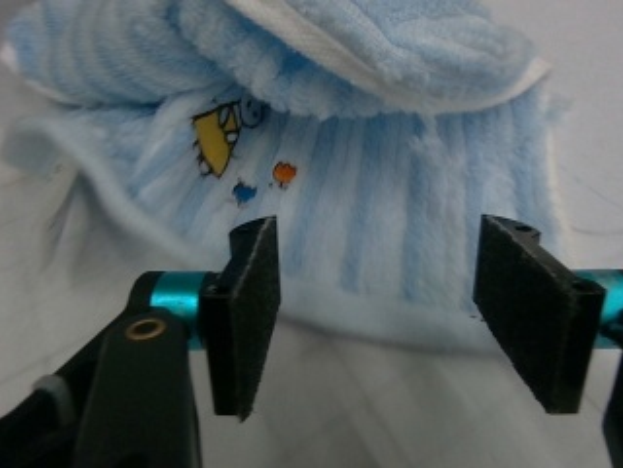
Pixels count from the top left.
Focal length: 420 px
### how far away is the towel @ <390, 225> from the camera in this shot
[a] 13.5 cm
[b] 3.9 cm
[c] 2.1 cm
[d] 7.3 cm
a

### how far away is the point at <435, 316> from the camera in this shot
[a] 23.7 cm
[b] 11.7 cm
b

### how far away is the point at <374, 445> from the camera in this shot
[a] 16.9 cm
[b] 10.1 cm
b

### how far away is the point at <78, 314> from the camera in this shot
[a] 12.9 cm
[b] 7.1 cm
a

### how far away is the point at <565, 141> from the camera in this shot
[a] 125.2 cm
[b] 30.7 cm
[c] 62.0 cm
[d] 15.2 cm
d

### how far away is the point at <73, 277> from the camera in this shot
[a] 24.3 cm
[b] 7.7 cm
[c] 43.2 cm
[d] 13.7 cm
d

